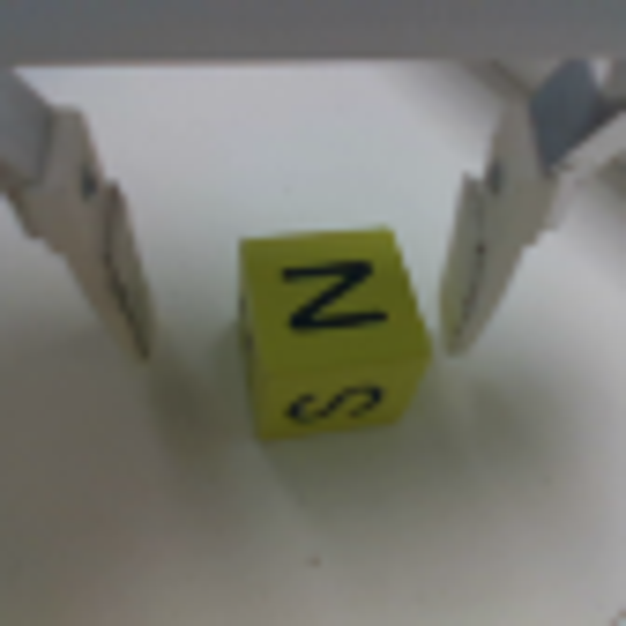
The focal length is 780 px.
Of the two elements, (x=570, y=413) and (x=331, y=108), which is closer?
(x=570, y=413)

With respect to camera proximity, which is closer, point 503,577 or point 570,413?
point 503,577

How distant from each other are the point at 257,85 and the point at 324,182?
42mm

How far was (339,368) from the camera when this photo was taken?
157 millimetres

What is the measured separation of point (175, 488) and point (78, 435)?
26 mm

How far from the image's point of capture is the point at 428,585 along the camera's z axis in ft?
0.565

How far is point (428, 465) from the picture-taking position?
7.34 inches

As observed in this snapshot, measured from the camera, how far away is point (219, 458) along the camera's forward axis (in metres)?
0.181

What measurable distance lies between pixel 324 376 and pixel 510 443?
6.0 centimetres

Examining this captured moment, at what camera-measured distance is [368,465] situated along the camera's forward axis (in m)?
0.185

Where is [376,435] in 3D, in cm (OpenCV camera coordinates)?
(1.3, 2.9, 18.8)

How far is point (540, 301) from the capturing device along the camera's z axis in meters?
0.214

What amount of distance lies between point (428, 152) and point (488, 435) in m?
0.091

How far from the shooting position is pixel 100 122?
0.748 feet

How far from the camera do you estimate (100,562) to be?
167 millimetres

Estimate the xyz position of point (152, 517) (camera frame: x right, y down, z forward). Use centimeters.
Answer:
(-3.7, 4.5, 17.3)

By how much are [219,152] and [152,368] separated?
71 millimetres

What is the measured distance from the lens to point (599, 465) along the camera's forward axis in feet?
0.629

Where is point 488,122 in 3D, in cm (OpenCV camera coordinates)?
(5.2, -6.0, 24.6)

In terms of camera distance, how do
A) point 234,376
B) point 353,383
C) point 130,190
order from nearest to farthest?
point 353,383 → point 234,376 → point 130,190

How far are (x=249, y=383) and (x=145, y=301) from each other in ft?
0.105

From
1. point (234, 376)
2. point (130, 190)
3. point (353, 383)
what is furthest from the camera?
point (130, 190)

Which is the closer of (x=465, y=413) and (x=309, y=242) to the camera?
(x=309, y=242)
